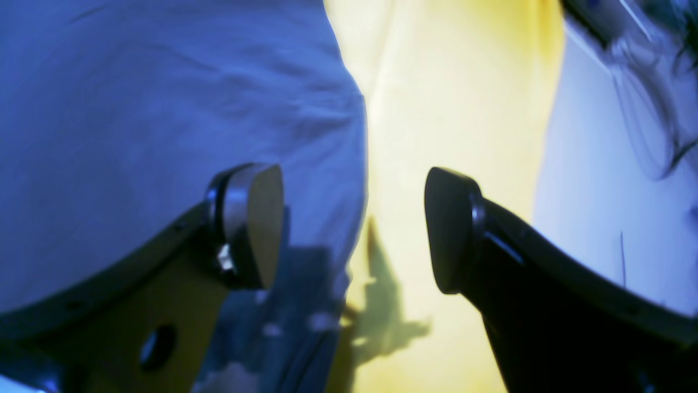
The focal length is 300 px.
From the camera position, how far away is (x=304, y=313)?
0.733ft

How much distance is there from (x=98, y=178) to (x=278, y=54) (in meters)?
0.147

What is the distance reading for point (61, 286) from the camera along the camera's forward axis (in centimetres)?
16.7

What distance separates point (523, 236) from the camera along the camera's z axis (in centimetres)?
7.2

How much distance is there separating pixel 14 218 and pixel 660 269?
74.6 cm

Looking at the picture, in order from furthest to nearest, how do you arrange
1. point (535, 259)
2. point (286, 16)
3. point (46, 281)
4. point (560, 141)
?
point (560, 141)
point (286, 16)
point (46, 281)
point (535, 259)

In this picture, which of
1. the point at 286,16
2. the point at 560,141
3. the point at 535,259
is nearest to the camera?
the point at 535,259

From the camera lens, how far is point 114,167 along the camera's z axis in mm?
182

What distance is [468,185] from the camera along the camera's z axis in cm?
8.4

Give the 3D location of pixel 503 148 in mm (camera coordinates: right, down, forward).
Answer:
(171, -54, 333)

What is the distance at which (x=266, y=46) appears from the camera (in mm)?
227

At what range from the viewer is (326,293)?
0.232 m

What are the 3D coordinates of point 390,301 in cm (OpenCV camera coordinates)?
(3.5, 9.0, 25.7)

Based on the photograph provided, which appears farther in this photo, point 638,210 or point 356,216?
point 638,210

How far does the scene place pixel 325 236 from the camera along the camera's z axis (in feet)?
0.770

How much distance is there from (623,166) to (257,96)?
0.530 meters

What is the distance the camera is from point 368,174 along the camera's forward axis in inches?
10.13

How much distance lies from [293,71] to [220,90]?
0.190ft

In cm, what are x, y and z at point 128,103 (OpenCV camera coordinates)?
(-13.9, -5.9, 18.7)

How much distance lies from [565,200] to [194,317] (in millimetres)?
433

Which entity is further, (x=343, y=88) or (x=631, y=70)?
(x=631, y=70)

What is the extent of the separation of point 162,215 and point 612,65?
630mm

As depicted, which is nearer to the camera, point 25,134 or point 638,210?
point 25,134
